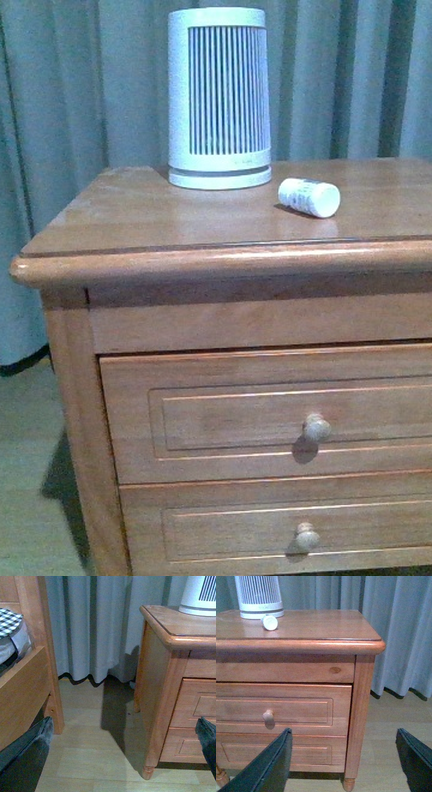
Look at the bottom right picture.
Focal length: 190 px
The photo places the small white disc at (269, 622) at a depth of 44.2 cm.
The small white disc at (269, 622) is positioned to the gripper's left.
